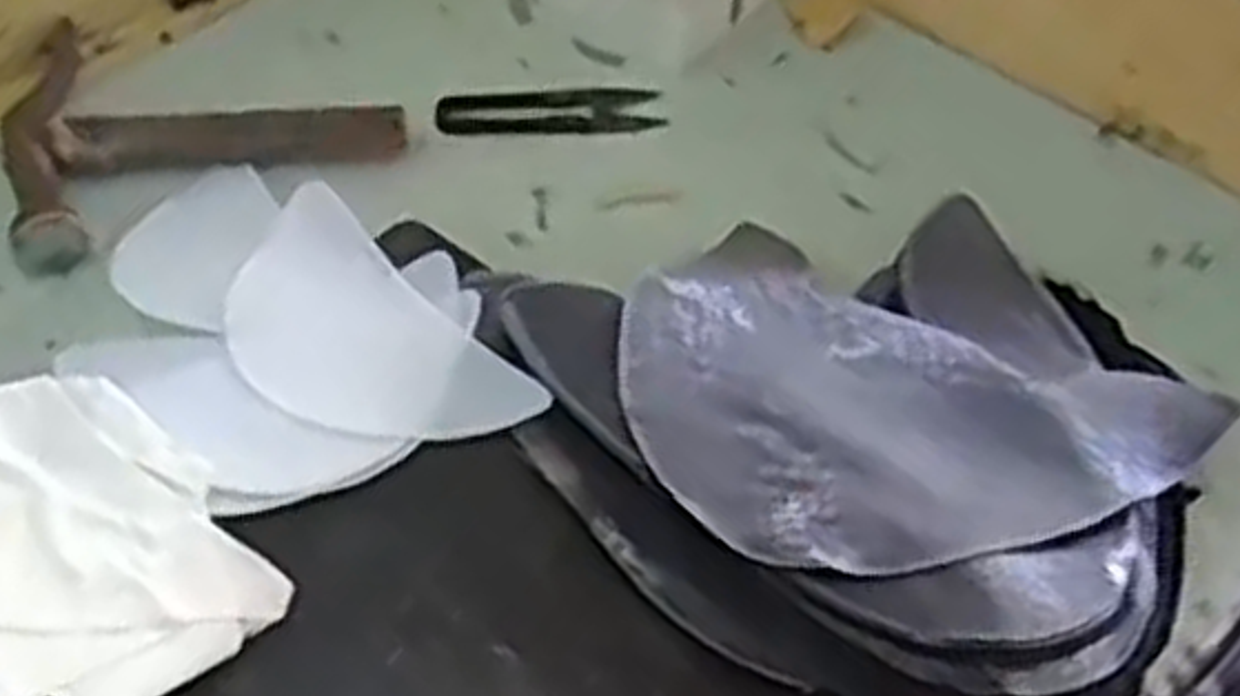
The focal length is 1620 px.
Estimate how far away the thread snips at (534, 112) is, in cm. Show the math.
Opposite edges: (432, 116), (655, 109)
Physical span ≈ 9.8 cm
Span in pixels = sqrt((655 - 432)^2 + (116 - 109)^2) = 223 px
Depth = focal length * physical span / span in pixels = 1620 * 9.8 / 223 = 71.2 cm
